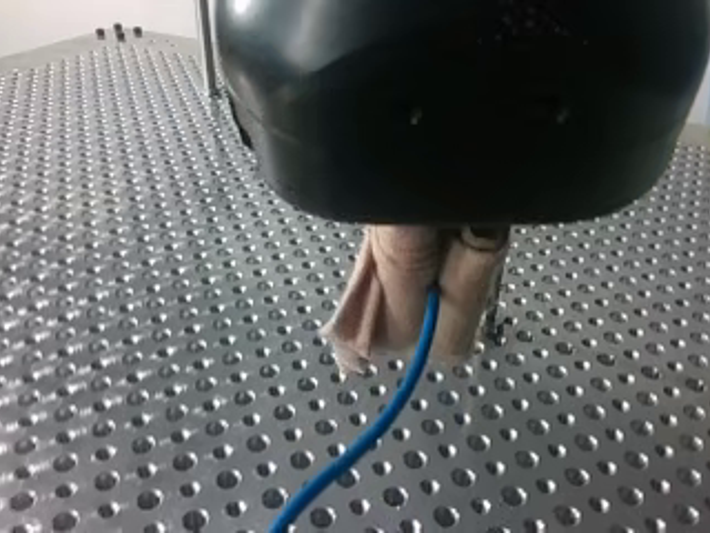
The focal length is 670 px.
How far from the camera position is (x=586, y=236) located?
0.425 meters

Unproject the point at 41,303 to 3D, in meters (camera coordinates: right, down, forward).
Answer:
(-0.160, 0.019, 0.353)

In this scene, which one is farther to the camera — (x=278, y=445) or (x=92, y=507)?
(x=278, y=445)

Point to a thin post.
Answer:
(205, 49)

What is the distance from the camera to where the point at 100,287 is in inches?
14.38

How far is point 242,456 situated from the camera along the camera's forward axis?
0.869ft

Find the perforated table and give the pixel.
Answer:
[112, 292]

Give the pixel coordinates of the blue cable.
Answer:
(373, 429)

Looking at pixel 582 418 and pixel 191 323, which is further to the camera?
pixel 191 323

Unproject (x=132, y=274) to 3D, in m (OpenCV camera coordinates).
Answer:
(-0.122, 0.004, 0.378)

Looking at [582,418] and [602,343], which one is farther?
[602,343]

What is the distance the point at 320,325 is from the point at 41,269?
0.529 feet

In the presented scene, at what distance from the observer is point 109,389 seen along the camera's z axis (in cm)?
29.8

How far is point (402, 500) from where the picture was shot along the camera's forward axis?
248 mm

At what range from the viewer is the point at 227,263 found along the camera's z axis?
1.289ft

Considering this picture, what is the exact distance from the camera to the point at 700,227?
0.441 meters

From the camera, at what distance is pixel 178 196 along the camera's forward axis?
1.525ft

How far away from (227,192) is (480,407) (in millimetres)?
258

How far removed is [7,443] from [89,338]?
0.225 feet

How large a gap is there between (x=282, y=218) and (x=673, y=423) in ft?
0.852
